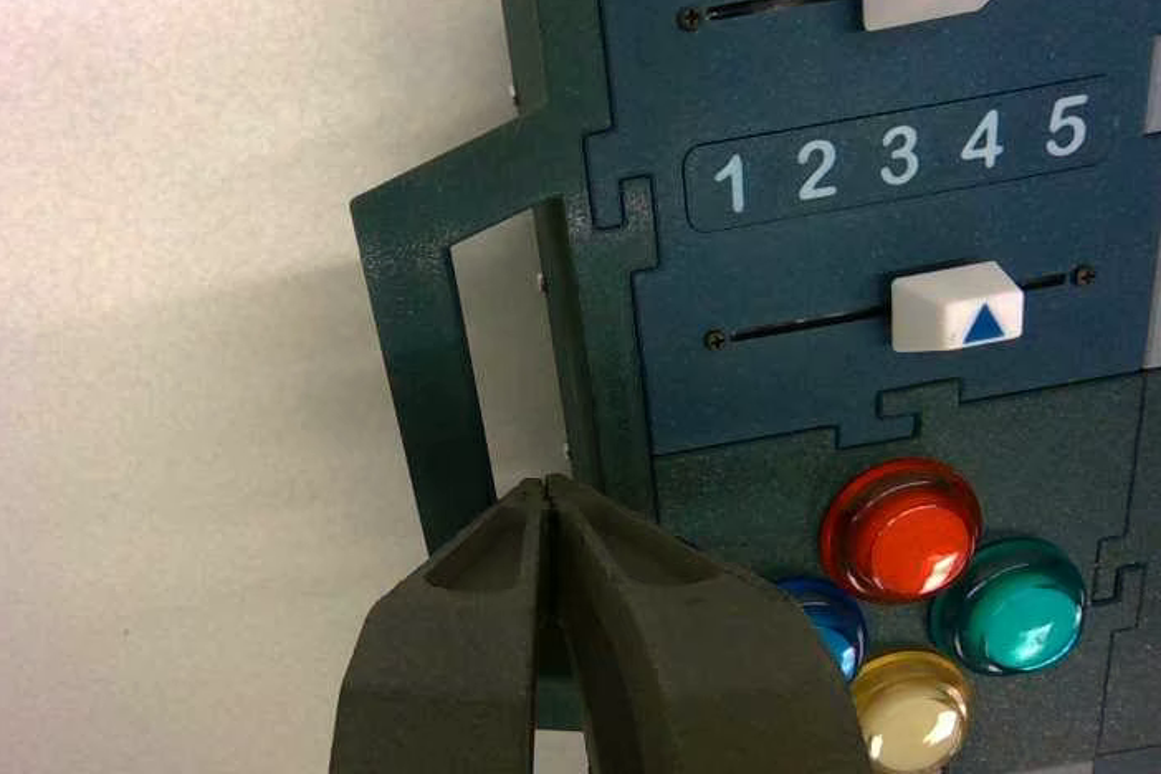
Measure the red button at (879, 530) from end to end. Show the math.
Physical span ≈ 3.0 cm
Opposite edges: (822, 530), (979, 530)
Span in the image = 979 - 822 = 157 px
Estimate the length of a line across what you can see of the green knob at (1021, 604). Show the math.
Physical span ≈ 3.1 cm
Opposite edges: (967, 665), (1066, 556)
Span in the image = sqrt((1066 - 967)^2 + (665 - 556)^2) = 147 px
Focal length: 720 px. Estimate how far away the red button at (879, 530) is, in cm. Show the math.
Distance = focal length * physical span / span in the image = 720 * 3.0 / 157 = 13.8 cm
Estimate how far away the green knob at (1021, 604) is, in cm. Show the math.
Distance = focal length * physical span / span in the image = 720 * 3.1 / 147 = 15.2 cm
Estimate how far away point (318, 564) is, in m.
0.245
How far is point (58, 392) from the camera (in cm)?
22.4
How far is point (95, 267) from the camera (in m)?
0.214
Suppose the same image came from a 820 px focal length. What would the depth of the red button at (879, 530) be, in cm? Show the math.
Distance = focal length * physical span / span in the image = 820 * 3.0 / 157 = 15.7 cm
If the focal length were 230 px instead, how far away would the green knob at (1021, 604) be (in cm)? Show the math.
Distance = focal length * physical span / span in the image = 230 * 3.1 / 147 = 4.9 cm
